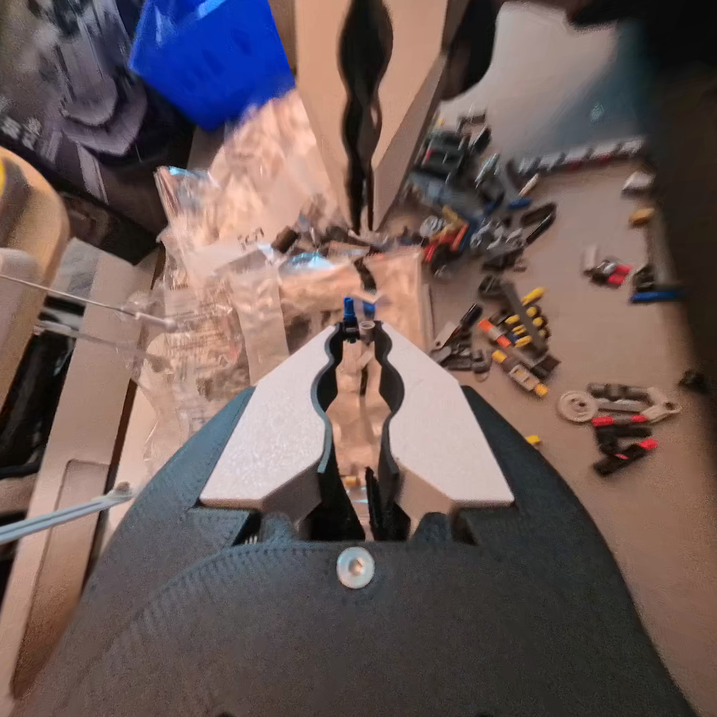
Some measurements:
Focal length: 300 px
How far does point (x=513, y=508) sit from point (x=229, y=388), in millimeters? 262 millimetres
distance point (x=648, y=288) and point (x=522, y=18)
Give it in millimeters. 280 millimetres
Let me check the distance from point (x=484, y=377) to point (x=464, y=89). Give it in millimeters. 161 millimetres
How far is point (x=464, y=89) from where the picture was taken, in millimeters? 144 millimetres
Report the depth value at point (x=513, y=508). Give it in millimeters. 62 millimetres
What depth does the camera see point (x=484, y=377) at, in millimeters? 211 millimetres
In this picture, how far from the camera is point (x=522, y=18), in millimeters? 271 millimetres
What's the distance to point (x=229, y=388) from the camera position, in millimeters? 277 millimetres
